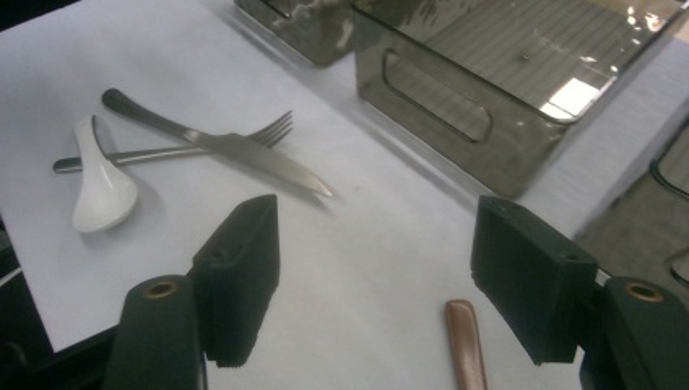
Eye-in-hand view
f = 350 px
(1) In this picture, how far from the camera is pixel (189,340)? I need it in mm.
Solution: 54
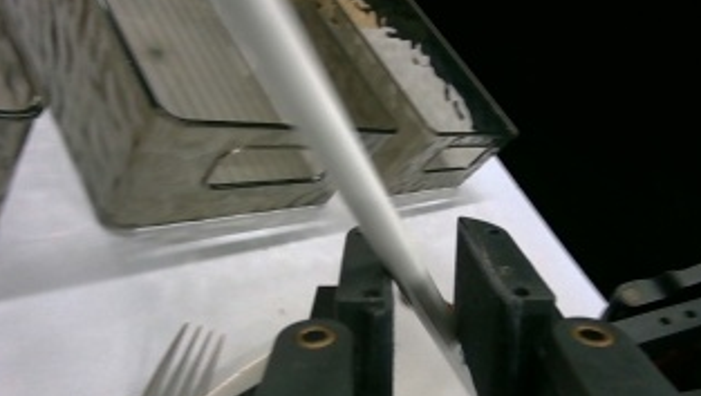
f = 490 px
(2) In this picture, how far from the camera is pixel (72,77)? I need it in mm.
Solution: 232
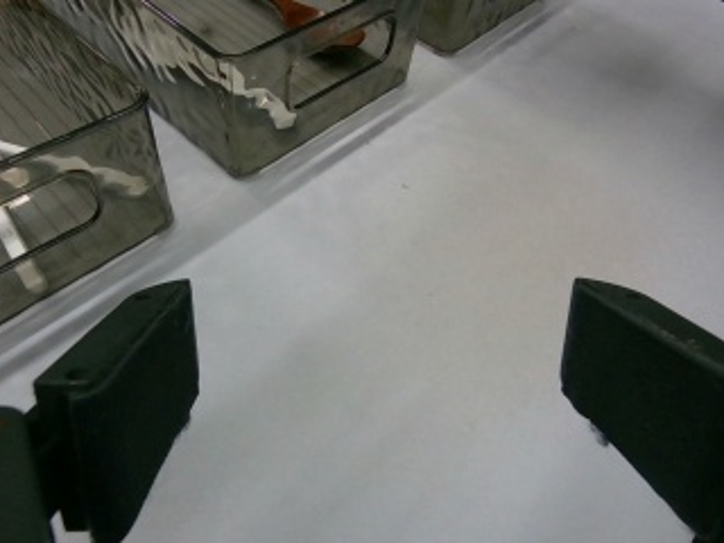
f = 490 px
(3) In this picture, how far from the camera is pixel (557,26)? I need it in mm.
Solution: 408
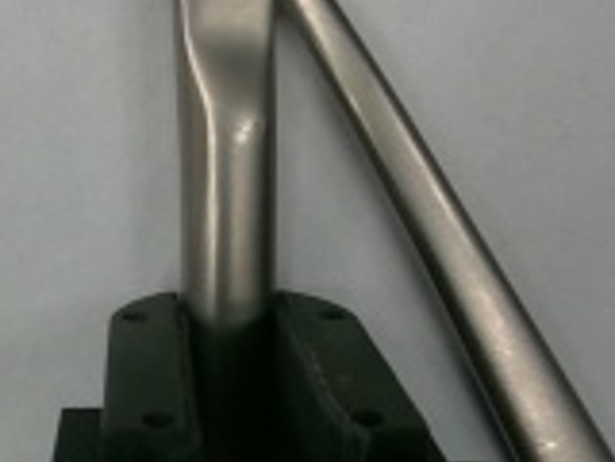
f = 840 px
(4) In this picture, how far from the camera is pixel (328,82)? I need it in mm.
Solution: 105
